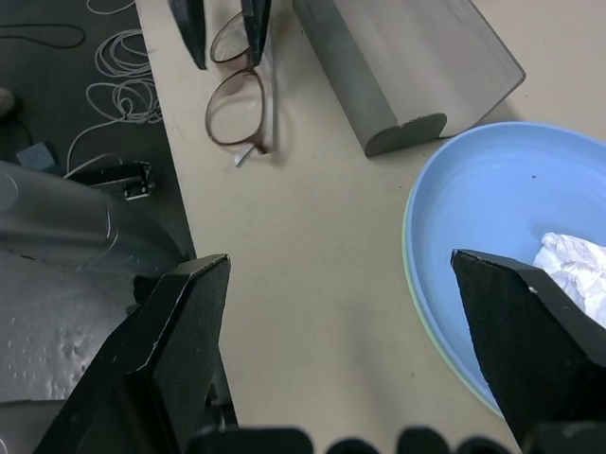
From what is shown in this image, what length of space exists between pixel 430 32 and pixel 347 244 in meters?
0.185

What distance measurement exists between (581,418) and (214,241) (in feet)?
0.596

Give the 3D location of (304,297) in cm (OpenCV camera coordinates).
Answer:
(0.4, 3.9, 20.6)

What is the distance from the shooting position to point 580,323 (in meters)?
0.065

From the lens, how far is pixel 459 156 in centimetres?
23.3

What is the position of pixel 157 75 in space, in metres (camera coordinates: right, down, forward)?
(-0.096, -0.105, 0.256)

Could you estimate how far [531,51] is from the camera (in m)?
0.307

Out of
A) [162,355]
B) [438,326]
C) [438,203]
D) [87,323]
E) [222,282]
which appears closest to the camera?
[162,355]

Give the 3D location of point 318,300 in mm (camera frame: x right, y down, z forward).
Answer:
(12, 41, 206)

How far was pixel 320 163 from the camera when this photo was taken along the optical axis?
0.240 meters

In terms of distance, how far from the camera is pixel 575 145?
9.42 inches

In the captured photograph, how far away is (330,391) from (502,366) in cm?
12.5

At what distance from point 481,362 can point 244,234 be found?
15.2 centimetres

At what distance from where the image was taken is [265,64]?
26.3 cm

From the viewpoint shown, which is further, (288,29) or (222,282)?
(288,29)

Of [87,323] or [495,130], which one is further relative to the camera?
[87,323]

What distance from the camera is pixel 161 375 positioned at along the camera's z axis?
2.37 inches

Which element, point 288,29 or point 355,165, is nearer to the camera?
point 355,165

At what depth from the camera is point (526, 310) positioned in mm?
72

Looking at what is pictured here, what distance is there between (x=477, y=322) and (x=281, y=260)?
0.442 ft

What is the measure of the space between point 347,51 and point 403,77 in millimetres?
44

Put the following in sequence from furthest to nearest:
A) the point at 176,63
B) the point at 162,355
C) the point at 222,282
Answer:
1. the point at 176,63
2. the point at 222,282
3. the point at 162,355

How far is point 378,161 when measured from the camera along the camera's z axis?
0.807ft
